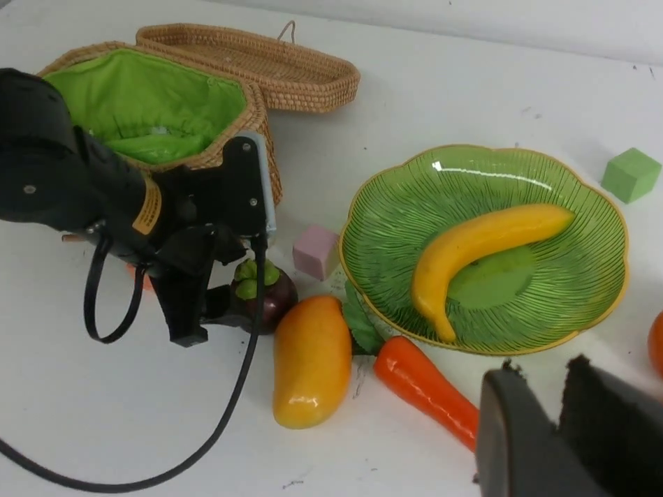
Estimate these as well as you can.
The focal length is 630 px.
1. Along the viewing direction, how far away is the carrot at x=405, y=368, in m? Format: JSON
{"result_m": 0.503}
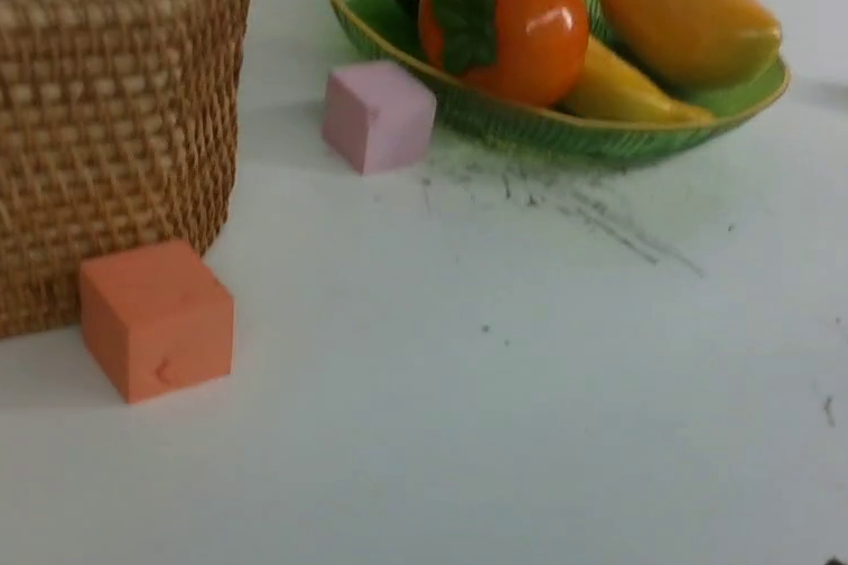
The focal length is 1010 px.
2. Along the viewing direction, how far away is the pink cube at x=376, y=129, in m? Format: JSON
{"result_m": 0.433}
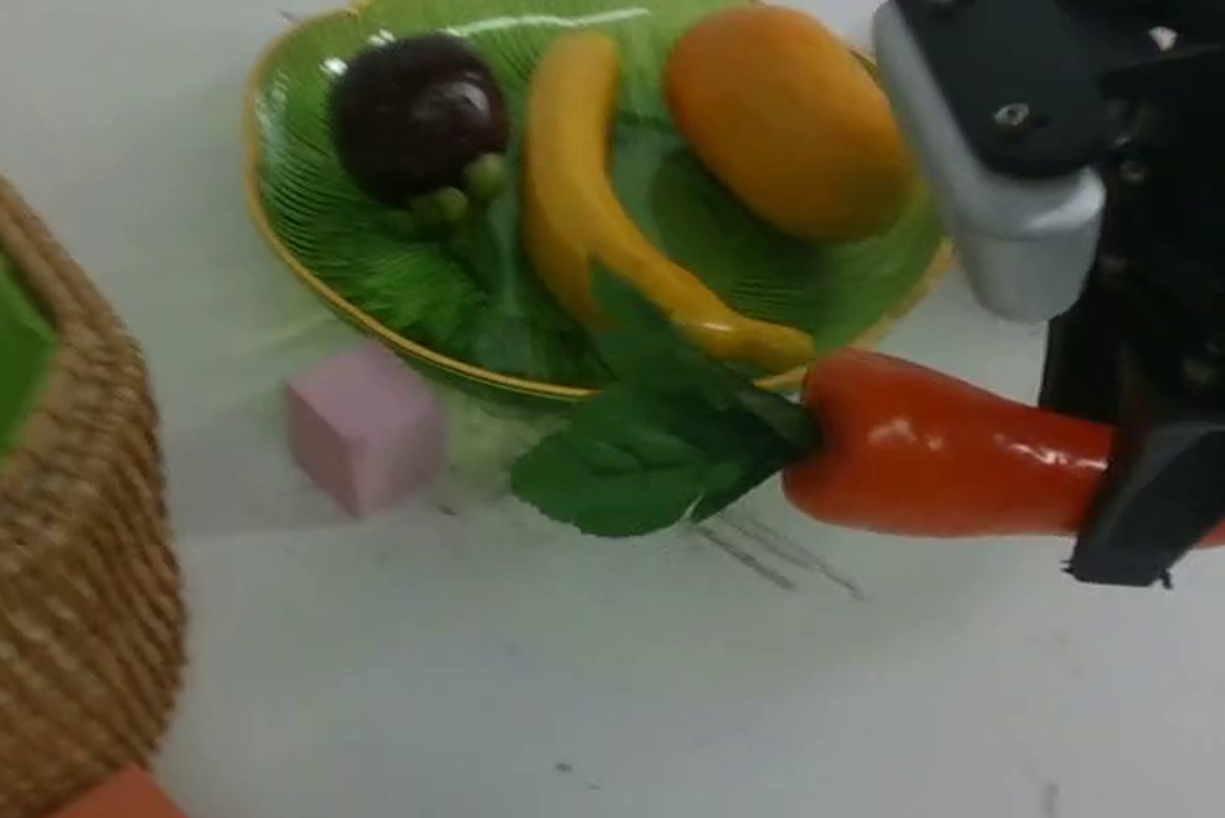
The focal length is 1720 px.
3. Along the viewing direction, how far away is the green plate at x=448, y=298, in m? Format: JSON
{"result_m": 0.574}
